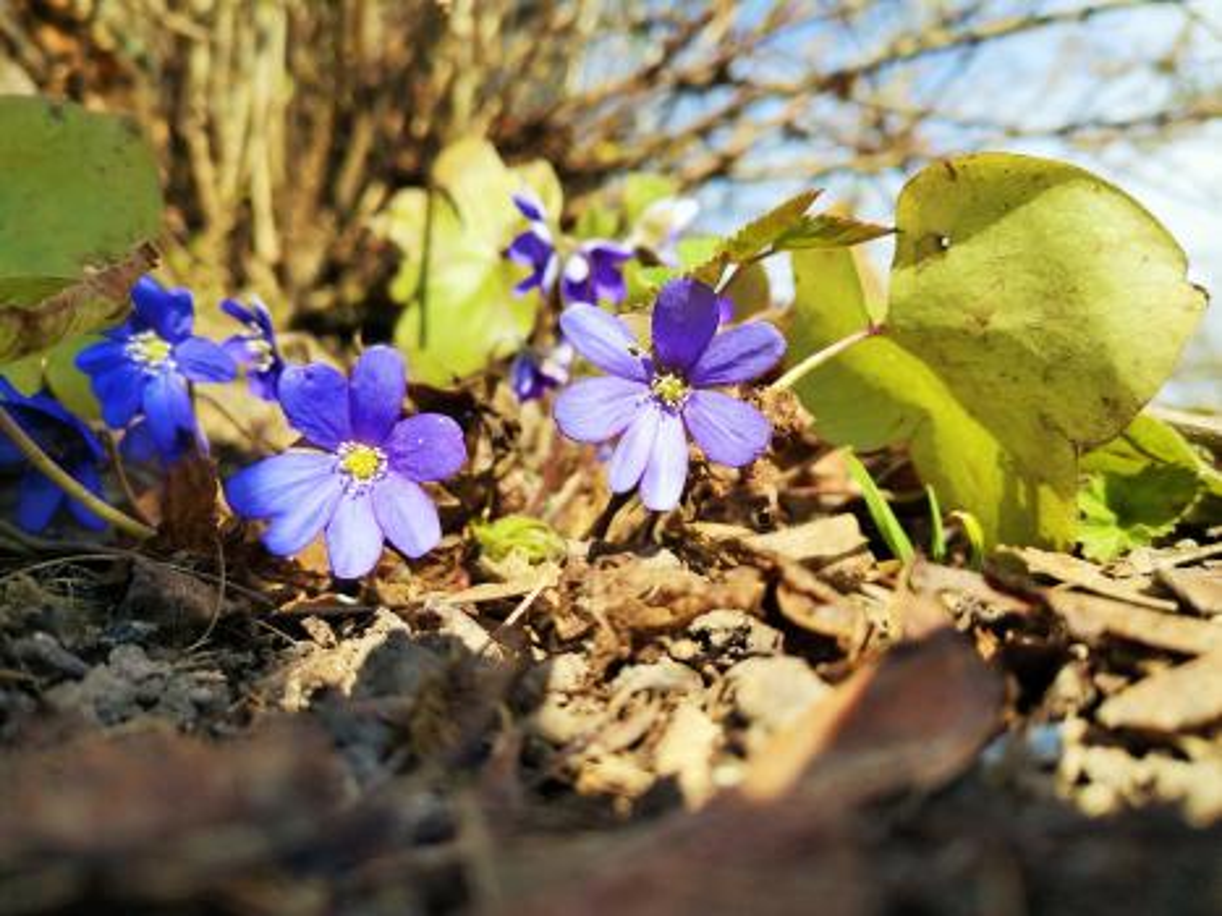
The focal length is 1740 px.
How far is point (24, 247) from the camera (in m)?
0.247
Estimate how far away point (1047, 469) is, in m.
0.225
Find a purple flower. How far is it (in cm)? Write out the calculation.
Position in the image: (351, 467)
Edge pixels: (281, 556), (406, 380)
Span in the image = √((406 − 281)² + (556 − 380)²) = 216 px
Real span ≈ 2.6 cm
Distance from the camera = focal length × real span / span in the image = 1740 × 2.6 / 216 = 20.9 cm
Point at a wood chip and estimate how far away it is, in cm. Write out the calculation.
Position in the image: (1087, 577)
Edge pixels: (1008, 550), (1176, 605)
Span in the image = √((1176 − 1008)² + (605 − 550)²) = 177 px
Real span ≈ 2.1 cm
Distance from the camera = focal length × real span / span in the image = 1740 × 2.1 / 177 = 20.6 cm
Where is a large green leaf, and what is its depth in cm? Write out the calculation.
Position in the image: (1003, 333)
Edge pixels: (846, 443), (1150, 218)
Span in the image = √((1150 − 846)² + (443 − 218)²) = 378 px
Real span ≈ 4.8 cm
Distance from the camera = focal length × real span / span in the image = 1740 × 4.8 / 378 = 22.1 cm
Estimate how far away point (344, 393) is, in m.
0.212
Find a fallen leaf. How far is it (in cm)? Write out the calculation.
Position in the image: (888, 728)
Edge pixels: (744, 796), (998, 673)
Span in the image = √((998 − 744)² + (796 − 673)²) = 282 px
Real span ≈ 2.6 cm
Distance from the camera = focal length × real span / span in the image = 1740 × 2.6 / 282 = 16.0 cm
